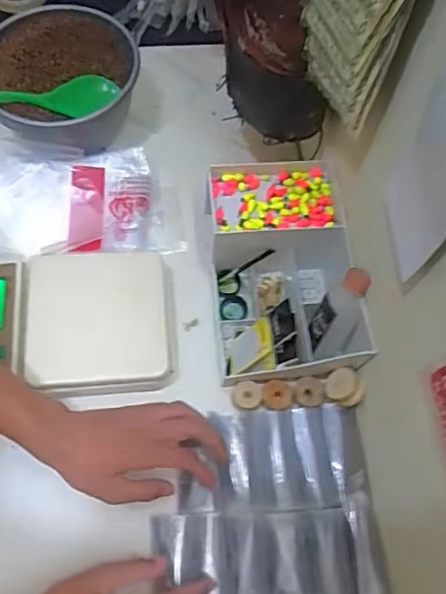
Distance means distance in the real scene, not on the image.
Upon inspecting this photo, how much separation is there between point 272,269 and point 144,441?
10.62 inches

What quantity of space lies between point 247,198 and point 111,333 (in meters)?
0.212

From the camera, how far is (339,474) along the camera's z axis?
56.2cm

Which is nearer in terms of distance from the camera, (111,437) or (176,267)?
(111,437)

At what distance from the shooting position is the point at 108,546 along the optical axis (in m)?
0.521

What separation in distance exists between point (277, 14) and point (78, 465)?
44.1 cm

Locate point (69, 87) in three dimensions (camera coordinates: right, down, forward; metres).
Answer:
(-0.191, -0.260, 0.649)

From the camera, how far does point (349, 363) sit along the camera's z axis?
572mm

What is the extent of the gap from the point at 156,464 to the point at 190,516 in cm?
8.4

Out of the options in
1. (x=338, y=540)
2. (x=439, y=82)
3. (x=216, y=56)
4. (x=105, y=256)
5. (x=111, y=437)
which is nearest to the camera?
(x=439, y=82)

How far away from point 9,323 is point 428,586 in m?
0.506

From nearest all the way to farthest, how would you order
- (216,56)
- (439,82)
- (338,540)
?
(439,82), (338,540), (216,56)

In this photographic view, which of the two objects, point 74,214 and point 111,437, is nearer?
point 111,437

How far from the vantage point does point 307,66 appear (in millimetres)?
511

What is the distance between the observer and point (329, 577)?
1.707ft

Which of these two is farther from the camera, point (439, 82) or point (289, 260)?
point (289, 260)

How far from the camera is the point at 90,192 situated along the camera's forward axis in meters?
0.645

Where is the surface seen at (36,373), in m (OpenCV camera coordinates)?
(-0.194, 0.079, 0.549)

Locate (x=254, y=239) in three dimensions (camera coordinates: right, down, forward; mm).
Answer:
(34, -62, 578)

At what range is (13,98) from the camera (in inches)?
23.77

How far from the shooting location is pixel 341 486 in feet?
1.833

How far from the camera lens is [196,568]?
51.0 cm

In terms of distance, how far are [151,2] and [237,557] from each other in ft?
2.520
